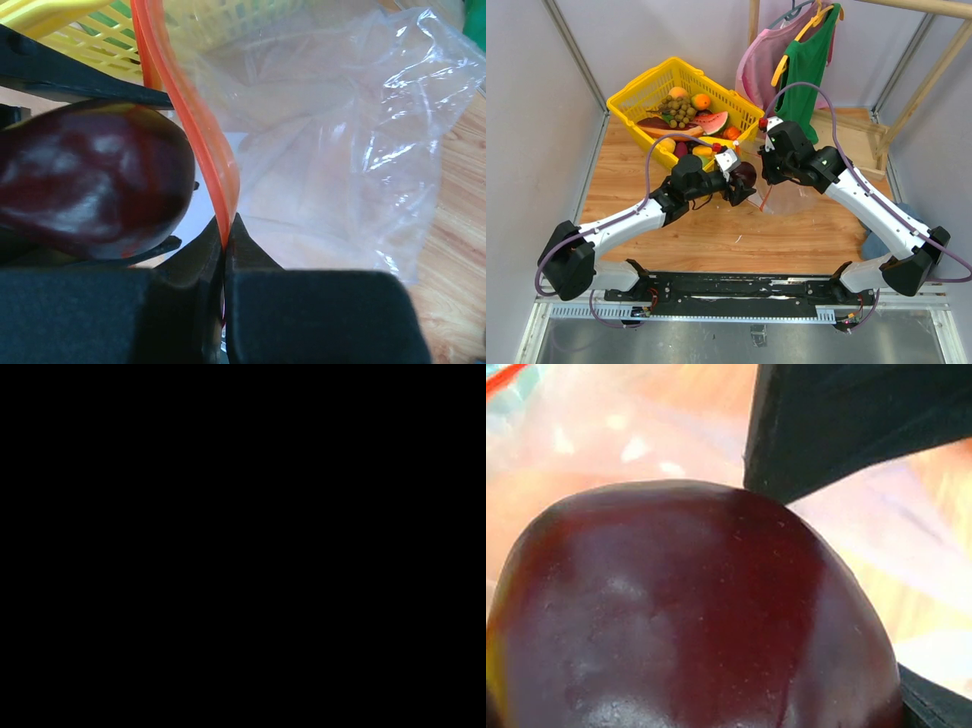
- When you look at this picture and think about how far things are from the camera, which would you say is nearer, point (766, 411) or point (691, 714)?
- point (691, 714)
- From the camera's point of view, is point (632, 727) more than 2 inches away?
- yep
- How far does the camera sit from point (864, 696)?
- approx. 3.3 inches
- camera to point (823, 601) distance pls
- approx. 3.5 inches
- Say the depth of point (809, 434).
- approx. 4.8 inches
